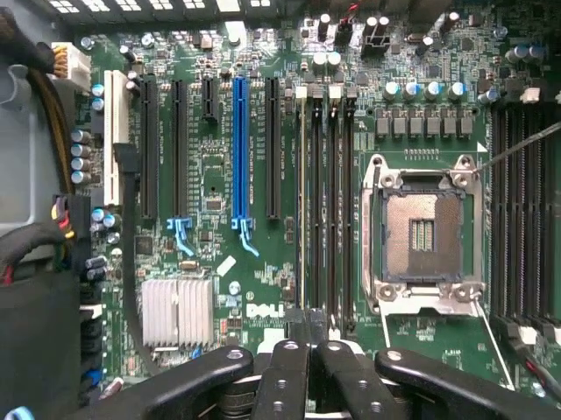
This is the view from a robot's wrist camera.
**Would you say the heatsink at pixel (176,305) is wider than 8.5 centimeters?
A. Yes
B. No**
B

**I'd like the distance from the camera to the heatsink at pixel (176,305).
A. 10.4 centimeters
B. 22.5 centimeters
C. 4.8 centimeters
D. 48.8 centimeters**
B

